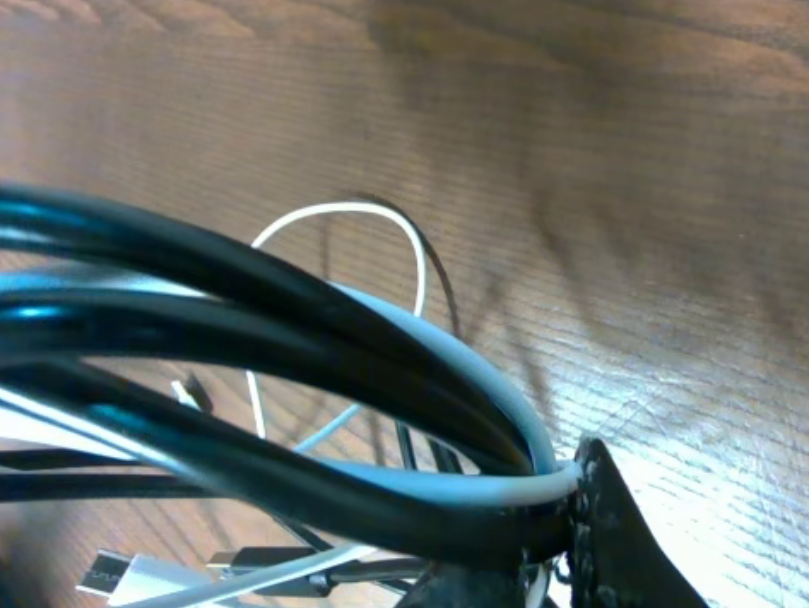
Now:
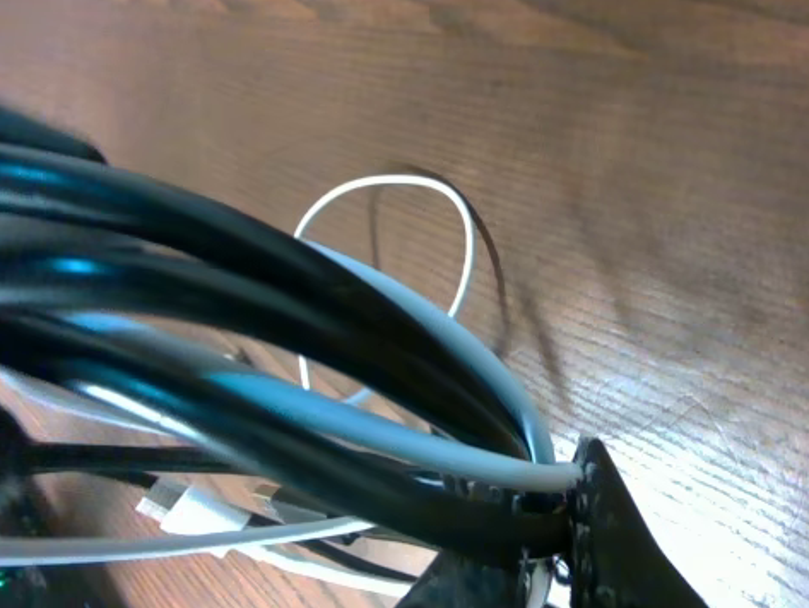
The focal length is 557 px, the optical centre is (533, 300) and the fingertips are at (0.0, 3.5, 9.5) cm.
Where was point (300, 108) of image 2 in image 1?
[241, 128]
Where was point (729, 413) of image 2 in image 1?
[672, 415]
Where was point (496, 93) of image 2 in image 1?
[436, 108]
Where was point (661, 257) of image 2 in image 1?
[602, 265]
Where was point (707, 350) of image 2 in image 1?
[648, 354]
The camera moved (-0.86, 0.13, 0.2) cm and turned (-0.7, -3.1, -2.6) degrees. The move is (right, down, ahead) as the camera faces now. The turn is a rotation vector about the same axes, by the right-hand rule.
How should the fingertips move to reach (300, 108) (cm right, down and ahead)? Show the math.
Same point in image 1: (241, 128)
Lens distortion: small
Without the rotation = (241, 128) rotated by (0.7, 3.1, 2.6) degrees = (285, 113)
Disparity in x = 285 − 300 = -15 px
Pixels from centre = 285 − 533 = -248 px
Depth = (focal length × move right − pixels from centre × move ahead) / disparity = (557 × (-0.86) − (-248) × 0.2) / (-15) = (-479.02 − (-49.6)) / (-15) = -429.42 / (-15) = 28.6 cm
Right of the camera = (x − centre x) × depth / focal length = (300 − 533) × 28.6 / 557 = -12.0 cm
Down from the camera = (y − centre y) × depth / focal length = (108 − 300) × 28.6 / 557 = -9.9 cm
From the fingertips = (right, down, depth) − fingertips = (-12.0, -9.9, 28.6) − (0.0, 3.5, 9.5) = (-12.0, -13.4, 19.1) cm
Between the fingers? no
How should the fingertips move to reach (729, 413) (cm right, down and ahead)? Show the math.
Same point in image 1: (672, 415)
Lens distortion: small
Without the rotation = (672, 415) rotated by (0.7, 3.1, 2.6) degrees = (699, 417)
Disparity in x = 699 − 729 = -30 px
Pixels from centre = 699 − 533 = 166 px
Depth = (focal length × move right − pixels from centre × move ahead) / disparity = (557 × (-0.86) − 166 × 0.2) / (-30) = (-479.02 − 33.2) / (-30) = -512.22 / (-30) = 17.1 cm
Right of the camera = (x − centre x) × depth / focal length = (729 − 533) × 17.1 / 557 = 6.0 cm
Down from the camera = (y − centre y) × depth / focal length = (413 − 300) × 17.1 / 557 = 3.5 cm
From the fingertips = (right, down, depth) − fingertips = (6.0, 3.5, 17.1) − (0.0, 3.5, 9.5) = (6.0, 0.0, 7.6) cm
Between the fingers? no
